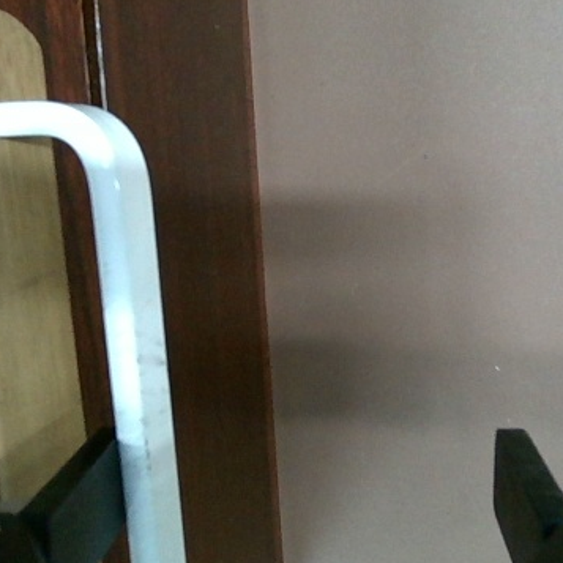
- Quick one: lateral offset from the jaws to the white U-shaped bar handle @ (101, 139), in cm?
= 4.2 to the left
